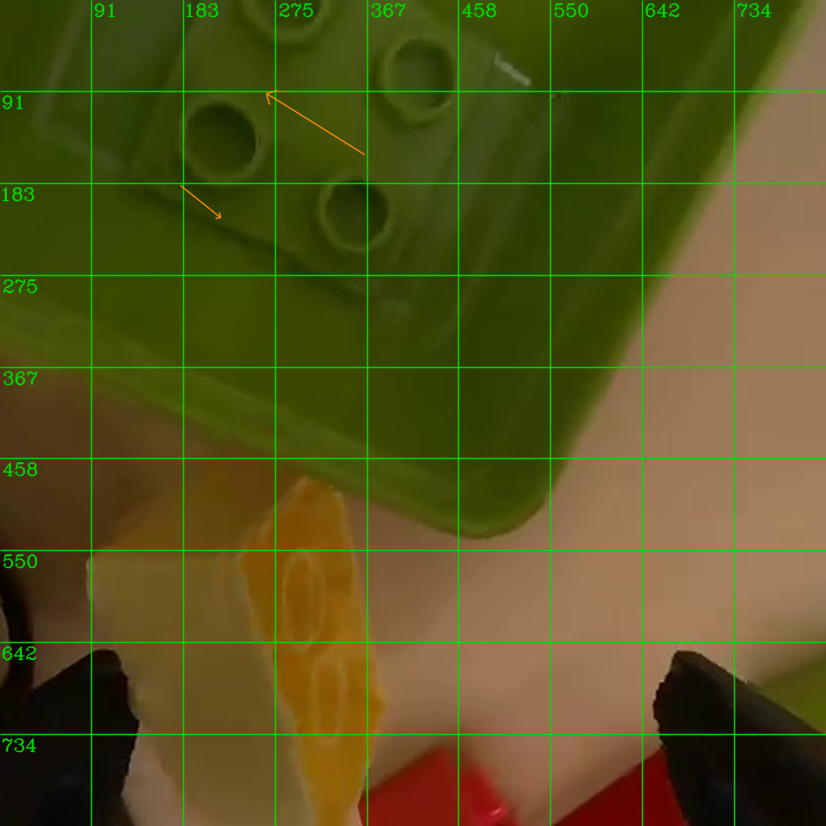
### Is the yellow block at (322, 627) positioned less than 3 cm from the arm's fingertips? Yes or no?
Yes

